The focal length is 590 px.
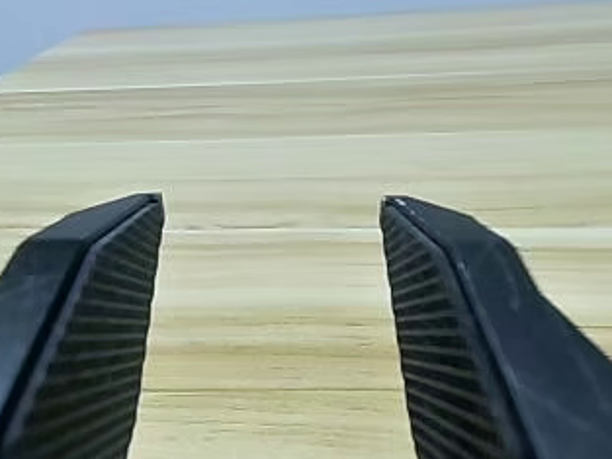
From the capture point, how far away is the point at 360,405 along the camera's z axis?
0.725 ft

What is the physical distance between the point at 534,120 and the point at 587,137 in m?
0.04

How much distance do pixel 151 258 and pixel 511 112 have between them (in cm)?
40.6

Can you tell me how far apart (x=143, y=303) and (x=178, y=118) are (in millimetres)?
422

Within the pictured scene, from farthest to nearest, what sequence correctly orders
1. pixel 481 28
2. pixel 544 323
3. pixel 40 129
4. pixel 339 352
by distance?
pixel 481 28, pixel 40 129, pixel 339 352, pixel 544 323

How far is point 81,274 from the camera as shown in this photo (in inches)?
2.69

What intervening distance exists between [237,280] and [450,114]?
24.5 cm

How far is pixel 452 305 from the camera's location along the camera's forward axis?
69 mm

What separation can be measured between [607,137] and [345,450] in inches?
11.80

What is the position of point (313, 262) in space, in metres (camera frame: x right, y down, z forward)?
(0.004, 0.016, 0.298)

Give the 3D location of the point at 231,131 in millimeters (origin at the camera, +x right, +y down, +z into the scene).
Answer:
(-59, -77, 459)

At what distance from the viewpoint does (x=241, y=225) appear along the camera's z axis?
0.34 metres

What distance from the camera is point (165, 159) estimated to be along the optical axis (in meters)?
0.42

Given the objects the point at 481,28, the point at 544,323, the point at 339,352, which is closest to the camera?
the point at 544,323

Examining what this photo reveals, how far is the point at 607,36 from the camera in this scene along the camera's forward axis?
601mm

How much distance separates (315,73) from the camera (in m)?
0.57

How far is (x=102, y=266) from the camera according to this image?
73 mm

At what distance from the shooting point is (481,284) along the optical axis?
6.9cm

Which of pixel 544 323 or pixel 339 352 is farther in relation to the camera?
pixel 339 352

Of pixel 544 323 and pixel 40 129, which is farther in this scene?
pixel 40 129

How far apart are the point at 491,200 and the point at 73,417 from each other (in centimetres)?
30.5

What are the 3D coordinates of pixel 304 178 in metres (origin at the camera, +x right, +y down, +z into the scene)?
(-0.001, -0.033, 0.378)
